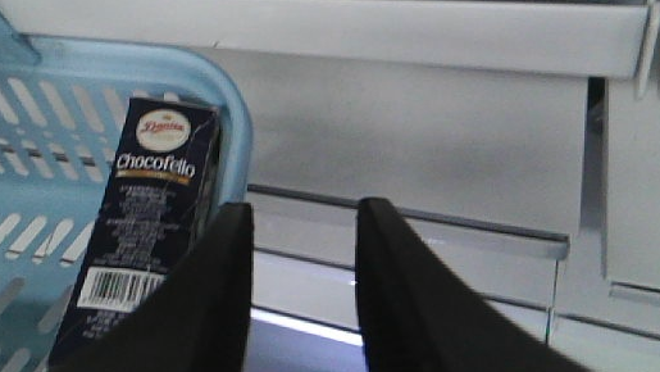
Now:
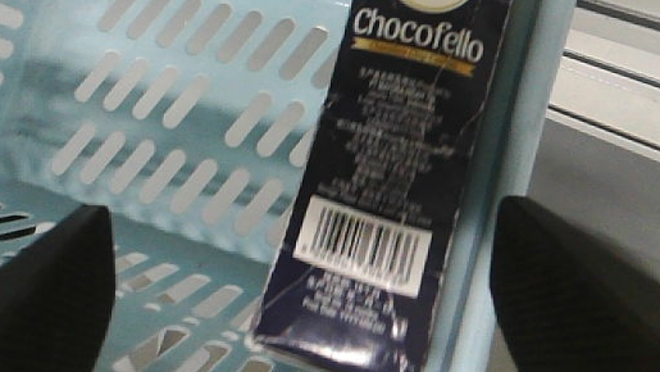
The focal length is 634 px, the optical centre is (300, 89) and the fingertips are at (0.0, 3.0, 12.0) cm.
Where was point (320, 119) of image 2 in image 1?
[95, 223]
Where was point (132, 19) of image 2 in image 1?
out of view
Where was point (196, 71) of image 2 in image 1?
[13, 274]
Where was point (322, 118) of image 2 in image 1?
[97, 221]
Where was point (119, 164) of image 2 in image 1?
out of view
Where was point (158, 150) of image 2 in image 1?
out of view
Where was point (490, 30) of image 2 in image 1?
[198, 159]
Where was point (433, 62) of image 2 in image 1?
[164, 177]
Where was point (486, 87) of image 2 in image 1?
[198, 191]
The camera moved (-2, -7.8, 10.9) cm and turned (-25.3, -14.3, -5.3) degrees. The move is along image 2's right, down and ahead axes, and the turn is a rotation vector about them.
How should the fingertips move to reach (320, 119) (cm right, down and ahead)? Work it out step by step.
Match in image 1: (95, 223)
Lens distortion: small
Without the rotation = (95, 223) rotated by (25.3, 14.3, 5.3) degrees = (263, -74)
Parallax in y = -74 - 119 = -193 px
Pixels from centre = -74 - 89 = -163 px
Depth = (focal length × move down - pixels from centre × move ahead) / parallax = (634 × (-7.8) - (-163) × 10.9) / (-193) = (-4945.2 - (-1776.7)) / (-193) = -3168.5 / (-193) = 16.4 cm
Right of the camera = (x - centre x) × depth / focal length = (320 - 300) × 16.4 / 634 = 0.5 cm
Down from the camera = (y - centre y) × depth / focal length = (119 - 89) × 16.4 / 634 = 0.8 cm
Offset = (right, down, depth) - fingertips = (0.5, 0.8, 16.4) - (0.0, 3.0, 12.0) = (0.5, -2.2, 4.4) cm
Would the fingertips close on that exact spot? no
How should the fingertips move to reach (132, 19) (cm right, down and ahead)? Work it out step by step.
Match in image 1: out of view, so can't triangulate
Depth by eye ≈ 34.9 cm
Right of the camera = (x - centre x) × depth / focal length = (132 - 300) × 34.9 / 634 = -9.2 cm
Down from the camera = (y - centre y) × depth / focal length = (19 - 89) × 34.9 / 634 = -3.9 cm
Offset = (right, down, depth) - fingertips = (-9.2, -3.9, 34.9) - (0.0, 3.0, 12.0) = (-9.2, -6.9, 22.9) cm
Would the fingertips close on that exact spot? no
